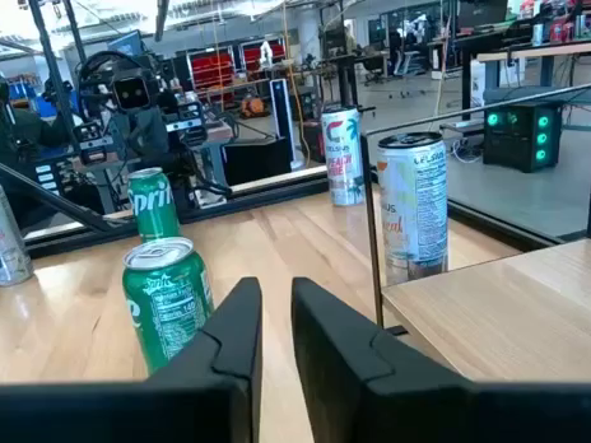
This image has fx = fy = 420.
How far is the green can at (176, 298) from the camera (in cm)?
29.7
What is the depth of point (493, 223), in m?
0.50
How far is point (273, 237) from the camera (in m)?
0.62
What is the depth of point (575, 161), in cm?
322.2
